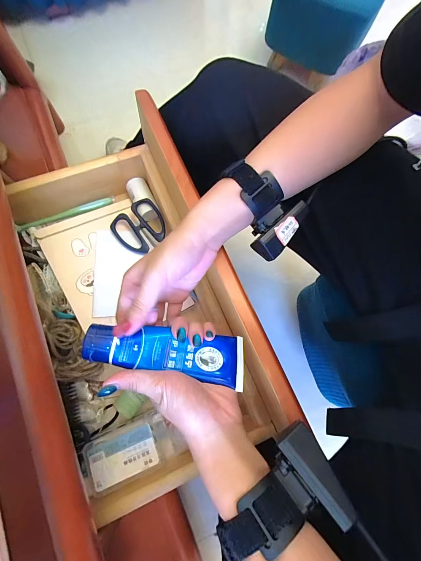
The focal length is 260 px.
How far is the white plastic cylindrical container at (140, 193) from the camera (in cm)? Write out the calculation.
Edge pixels: (132, 178), (152, 220)
Real size ≈ 8.2 cm
Apparent size = √((152 - 132)² + (220 - 178)²) = 47 px
Depth = focal length × real size / apparent size = 260 × 8.2 / 47 = 45.4 cm
